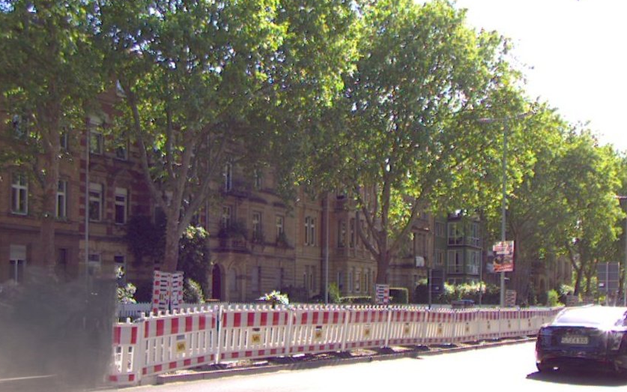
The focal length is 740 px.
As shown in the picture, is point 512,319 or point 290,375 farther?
point 512,319

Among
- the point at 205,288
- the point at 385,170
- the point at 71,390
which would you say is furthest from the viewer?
the point at 385,170

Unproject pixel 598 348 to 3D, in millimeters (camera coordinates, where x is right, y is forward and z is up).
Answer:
(5528, 14939, -2904)

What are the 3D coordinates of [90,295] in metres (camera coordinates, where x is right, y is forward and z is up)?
(-12.66, 40.34, -5.32)

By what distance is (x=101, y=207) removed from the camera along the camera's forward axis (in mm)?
41906

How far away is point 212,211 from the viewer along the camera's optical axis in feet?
165

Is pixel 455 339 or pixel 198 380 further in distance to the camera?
pixel 455 339

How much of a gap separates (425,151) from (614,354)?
37.1 metres

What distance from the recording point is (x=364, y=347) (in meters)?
17.7

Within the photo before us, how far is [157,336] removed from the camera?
445 inches

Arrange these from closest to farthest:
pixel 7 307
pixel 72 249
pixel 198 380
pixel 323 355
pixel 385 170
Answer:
1. pixel 198 380
2. pixel 323 355
3. pixel 7 307
4. pixel 72 249
5. pixel 385 170

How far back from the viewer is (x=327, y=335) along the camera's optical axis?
16.1 metres

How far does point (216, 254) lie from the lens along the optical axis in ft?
164

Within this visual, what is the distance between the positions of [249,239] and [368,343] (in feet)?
119

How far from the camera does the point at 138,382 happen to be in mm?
10475

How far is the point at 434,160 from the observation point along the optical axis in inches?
1873

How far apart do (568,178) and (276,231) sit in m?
30.2

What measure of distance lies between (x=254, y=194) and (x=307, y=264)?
9.40 meters

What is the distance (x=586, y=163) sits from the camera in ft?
236

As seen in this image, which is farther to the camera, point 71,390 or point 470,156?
point 470,156

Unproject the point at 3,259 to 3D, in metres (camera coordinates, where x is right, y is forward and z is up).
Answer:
(-15.67, 35.69, -2.99)

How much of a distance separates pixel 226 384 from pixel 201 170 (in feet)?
99.6

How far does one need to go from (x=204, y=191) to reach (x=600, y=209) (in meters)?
46.7
